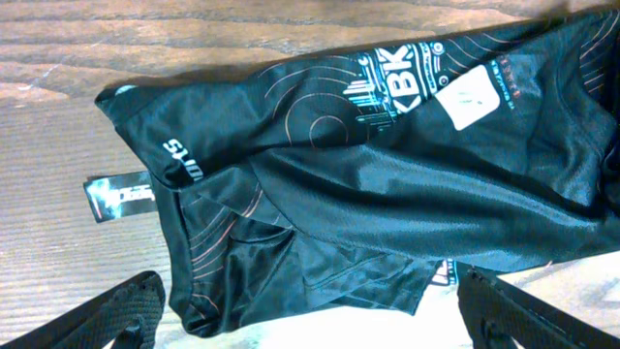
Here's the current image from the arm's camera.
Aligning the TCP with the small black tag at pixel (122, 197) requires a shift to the left.
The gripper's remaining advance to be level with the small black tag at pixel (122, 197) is 12 cm.
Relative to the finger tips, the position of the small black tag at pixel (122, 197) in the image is higher.
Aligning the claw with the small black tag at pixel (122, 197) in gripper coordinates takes 13 cm to the left and 4 cm down.
